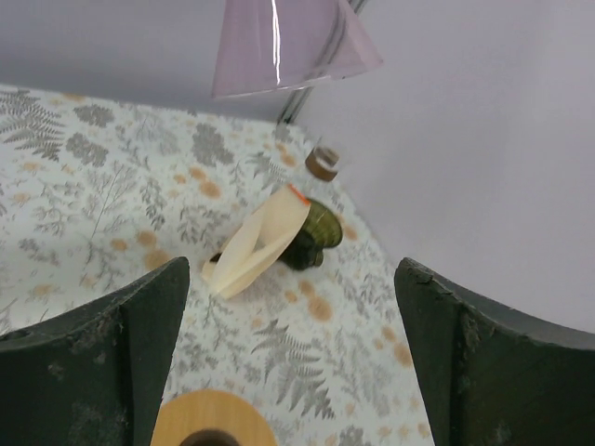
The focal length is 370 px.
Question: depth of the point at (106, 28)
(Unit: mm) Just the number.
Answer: 614

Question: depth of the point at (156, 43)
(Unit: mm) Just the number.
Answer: 672

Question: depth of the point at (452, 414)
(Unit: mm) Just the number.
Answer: 98

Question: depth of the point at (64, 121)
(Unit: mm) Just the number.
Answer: 577

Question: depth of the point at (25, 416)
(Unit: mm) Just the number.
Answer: 62

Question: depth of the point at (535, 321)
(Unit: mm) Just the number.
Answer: 85

